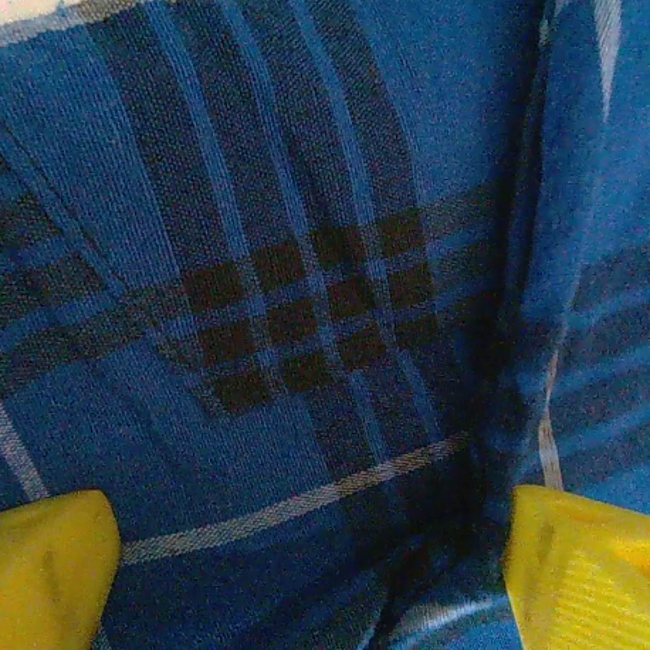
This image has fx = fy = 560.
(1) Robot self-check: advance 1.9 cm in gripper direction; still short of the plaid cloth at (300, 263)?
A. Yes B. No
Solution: B. No
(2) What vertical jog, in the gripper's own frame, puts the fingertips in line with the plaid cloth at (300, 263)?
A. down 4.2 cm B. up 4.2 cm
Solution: B. up 4.2 cm
